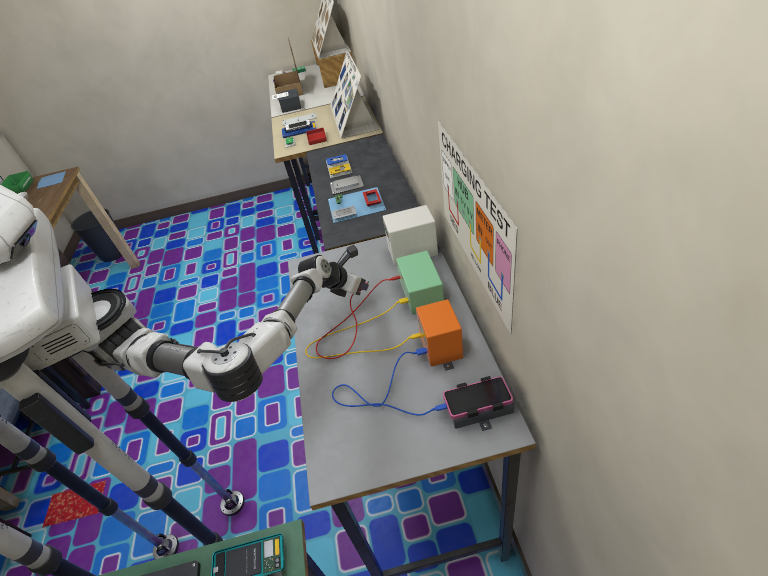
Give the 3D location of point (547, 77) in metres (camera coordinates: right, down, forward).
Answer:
(0.215, -0.276, 0.613)

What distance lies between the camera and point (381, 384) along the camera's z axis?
3.965 feet

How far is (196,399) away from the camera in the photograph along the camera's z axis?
233.3cm

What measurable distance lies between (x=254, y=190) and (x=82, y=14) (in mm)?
1454

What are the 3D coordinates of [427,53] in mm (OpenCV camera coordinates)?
(108, -583, 1162)

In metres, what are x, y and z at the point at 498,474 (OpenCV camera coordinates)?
(0.402, 0.656, 1.641)

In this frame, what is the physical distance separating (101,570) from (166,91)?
8.939 feet

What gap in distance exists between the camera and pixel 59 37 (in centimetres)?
276.6

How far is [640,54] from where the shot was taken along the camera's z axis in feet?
1.43

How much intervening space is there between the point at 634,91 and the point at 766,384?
290mm

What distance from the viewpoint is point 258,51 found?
3.03 metres

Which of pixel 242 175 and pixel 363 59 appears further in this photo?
pixel 242 175

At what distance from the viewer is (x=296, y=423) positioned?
7.044ft

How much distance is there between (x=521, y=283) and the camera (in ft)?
2.99

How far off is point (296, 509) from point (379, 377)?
0.97m

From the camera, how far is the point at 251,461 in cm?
204.4

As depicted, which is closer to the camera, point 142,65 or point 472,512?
point 472,512

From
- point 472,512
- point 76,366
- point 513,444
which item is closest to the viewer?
point 513,444

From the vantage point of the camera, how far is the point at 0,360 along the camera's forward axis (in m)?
0.74

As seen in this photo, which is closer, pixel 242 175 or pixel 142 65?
pixel 142 65

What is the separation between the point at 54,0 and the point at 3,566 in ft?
9.44

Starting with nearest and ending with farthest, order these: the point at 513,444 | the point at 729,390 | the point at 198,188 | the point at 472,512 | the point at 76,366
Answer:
the point at 729,390
the point at 513,444
the point at 472,512
the point at 76,366
the point at 198,188

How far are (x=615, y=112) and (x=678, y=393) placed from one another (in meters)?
0.31
